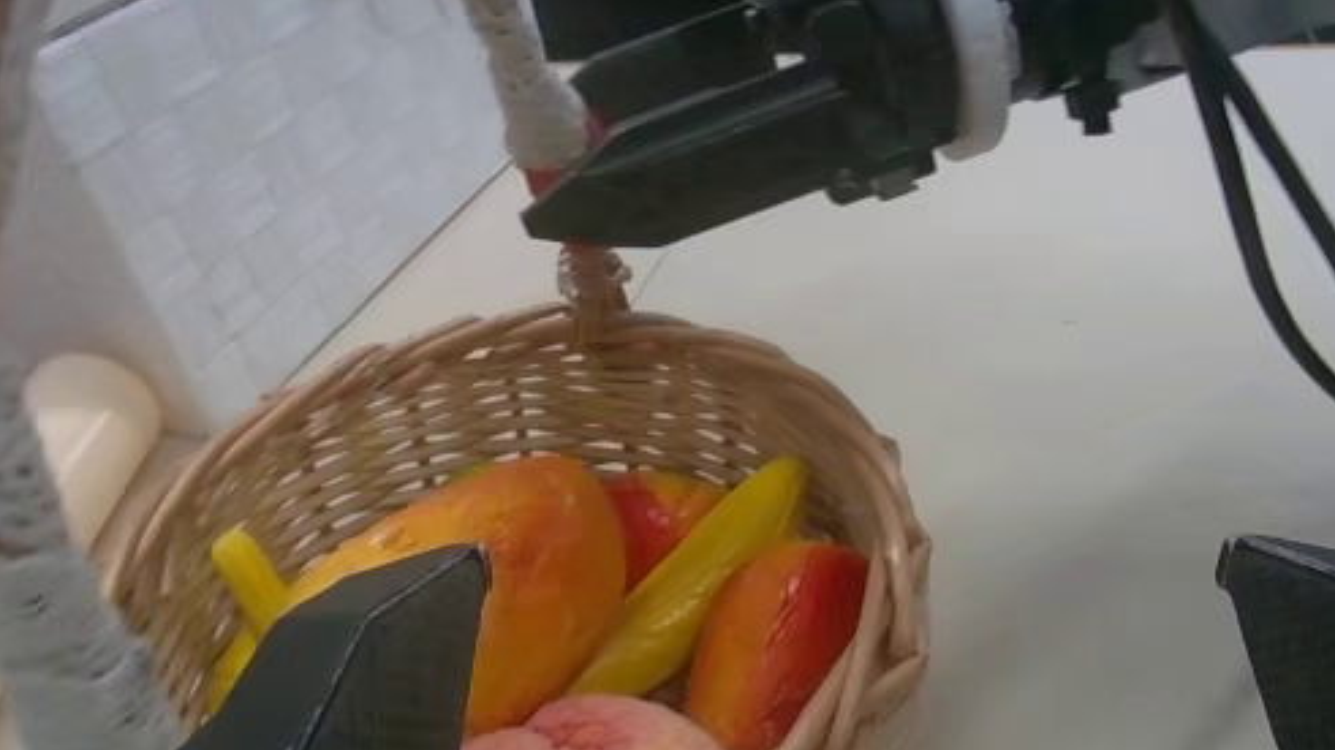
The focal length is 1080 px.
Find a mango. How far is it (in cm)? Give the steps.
Location: (784, 615)
Edges: (708, 729), (833, 545)
Apparent size = √((833 − 708)² + (729 − 545)²) = 222 px
Real size ≈ 5.1 cm
Depth = focal length × real size / apparent size = 1080 × 5.1 / 222 = 24.8 cm
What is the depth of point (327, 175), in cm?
54.2
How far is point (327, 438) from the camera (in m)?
0.324
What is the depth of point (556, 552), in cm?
27.1
